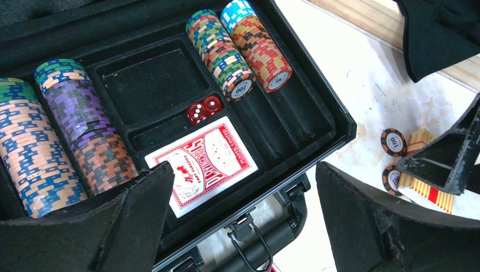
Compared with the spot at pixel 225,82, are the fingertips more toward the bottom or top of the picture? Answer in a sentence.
The fingertips are closer to the bottom edge than the spot at pixel 225,82.
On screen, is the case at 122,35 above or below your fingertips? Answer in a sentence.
The case at 122,35 appears above the fingertips in the camera image.
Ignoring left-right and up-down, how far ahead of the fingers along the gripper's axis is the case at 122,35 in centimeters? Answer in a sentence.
The approach depth from the fingertips to the case at 122,35 is about 14.7 centimeters.
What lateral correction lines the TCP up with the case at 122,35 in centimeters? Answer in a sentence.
Lining my fingers up with the case at 122,35 takes a sideways move of 11.9 centimeters to the left.
